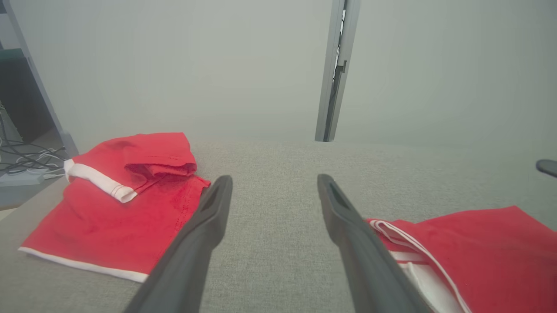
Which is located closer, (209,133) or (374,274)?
(374,274)

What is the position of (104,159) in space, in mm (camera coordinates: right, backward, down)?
(-221, -270, 8)

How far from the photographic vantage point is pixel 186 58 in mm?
658

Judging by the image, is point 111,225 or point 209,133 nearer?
point 111,225

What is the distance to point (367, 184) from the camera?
0.32 metres

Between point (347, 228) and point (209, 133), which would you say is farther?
point (209, 133)

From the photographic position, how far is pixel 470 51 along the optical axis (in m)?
0.61

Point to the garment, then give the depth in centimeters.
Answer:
[478, 252], 20.4 centimeters

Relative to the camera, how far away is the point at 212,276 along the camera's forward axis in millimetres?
195

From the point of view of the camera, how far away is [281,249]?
8.61 inches

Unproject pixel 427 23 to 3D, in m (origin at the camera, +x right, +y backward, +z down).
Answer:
(0.425, -0.586, -0.368)

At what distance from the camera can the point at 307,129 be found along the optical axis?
2.499 ft

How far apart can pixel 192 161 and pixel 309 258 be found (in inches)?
7.32

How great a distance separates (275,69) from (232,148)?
0.36 metres

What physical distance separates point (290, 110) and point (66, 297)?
654 mm

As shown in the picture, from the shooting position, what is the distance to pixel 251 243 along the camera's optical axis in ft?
0.74

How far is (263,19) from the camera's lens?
1.968 feet

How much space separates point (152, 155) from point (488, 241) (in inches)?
15.27
